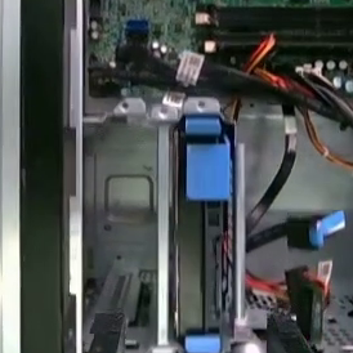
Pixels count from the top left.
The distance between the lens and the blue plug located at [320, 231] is 22 cm.
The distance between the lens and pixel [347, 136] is 40 cm.
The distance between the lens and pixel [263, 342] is 29 cm.
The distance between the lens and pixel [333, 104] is 32 cm.
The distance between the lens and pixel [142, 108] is 24 cm.
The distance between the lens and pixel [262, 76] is 34 cm.
